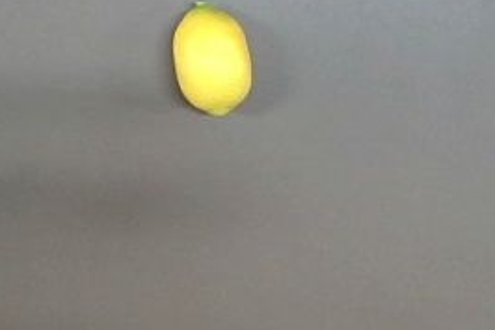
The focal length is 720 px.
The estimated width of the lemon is 60 mm.
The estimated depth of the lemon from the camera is 555 mm.
